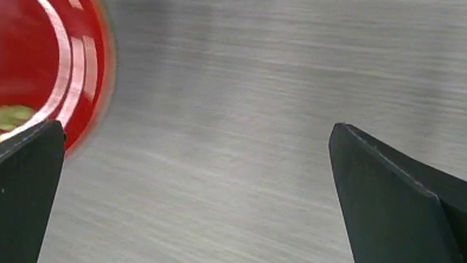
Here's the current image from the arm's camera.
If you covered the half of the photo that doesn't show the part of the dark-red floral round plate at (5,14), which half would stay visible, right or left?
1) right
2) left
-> 2
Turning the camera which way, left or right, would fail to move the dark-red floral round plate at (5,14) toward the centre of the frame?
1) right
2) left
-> 1
